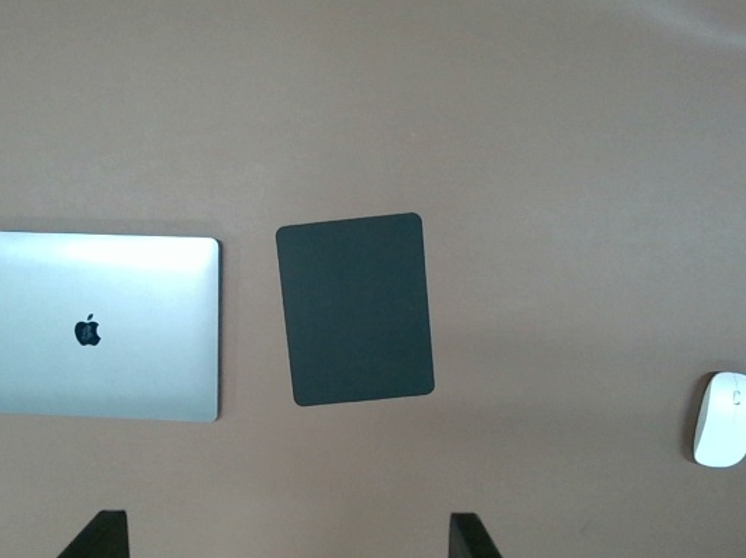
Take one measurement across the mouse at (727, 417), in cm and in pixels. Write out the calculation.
Actual span ≈ 11.1 cm
Endpoints: (718, 467), (736, 373)
Span in pixels = sqrt((736 - 718)^2 + (467 - 373)^2) = 96 px
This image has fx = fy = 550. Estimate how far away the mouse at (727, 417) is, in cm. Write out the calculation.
Distance from the camera = focal length * actual span / span in pixels = 550 * 11.1 / 96 = 63.6 cm
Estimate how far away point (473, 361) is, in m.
0.630
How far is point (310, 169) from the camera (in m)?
0.604
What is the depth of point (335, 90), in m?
0.593
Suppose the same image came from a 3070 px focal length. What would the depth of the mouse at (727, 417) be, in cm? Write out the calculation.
Distance from the camera = focal length * actual span / span in pixels = 3070 * 11.1 / 96 = 355.0 cm
